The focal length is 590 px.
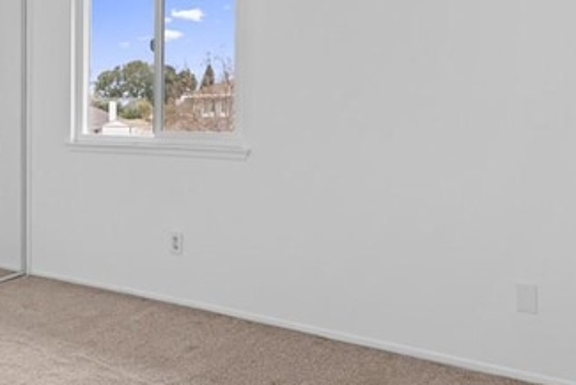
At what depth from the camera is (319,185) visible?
3.05 meters

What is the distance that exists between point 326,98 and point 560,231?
1.14m

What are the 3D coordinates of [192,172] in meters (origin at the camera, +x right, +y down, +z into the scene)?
(-0.55, -0.11, 3.35)

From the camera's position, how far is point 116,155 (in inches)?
140

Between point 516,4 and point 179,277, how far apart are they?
222 centimetres

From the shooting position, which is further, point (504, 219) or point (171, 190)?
point (171, 190)

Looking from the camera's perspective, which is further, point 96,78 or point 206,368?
point 96,78

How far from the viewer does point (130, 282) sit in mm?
3608

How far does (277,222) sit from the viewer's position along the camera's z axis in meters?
3.17

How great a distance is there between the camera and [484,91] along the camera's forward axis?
269 cm

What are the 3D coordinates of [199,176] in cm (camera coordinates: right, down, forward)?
(-51, -9, 334)

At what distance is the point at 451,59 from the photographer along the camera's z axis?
108 inches

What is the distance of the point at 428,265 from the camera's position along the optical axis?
2887 mm

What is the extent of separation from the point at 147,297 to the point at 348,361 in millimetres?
1308

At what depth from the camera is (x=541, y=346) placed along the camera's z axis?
8.98 feet

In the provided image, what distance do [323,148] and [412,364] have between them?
3.46 ft

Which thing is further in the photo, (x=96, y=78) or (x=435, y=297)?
(x=96, y=78)

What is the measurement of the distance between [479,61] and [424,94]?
266mm

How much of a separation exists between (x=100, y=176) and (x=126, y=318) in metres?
0.92

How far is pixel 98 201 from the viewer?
3.63 metres

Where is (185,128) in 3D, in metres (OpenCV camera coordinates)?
(-0.61, -0.38, 3.43)
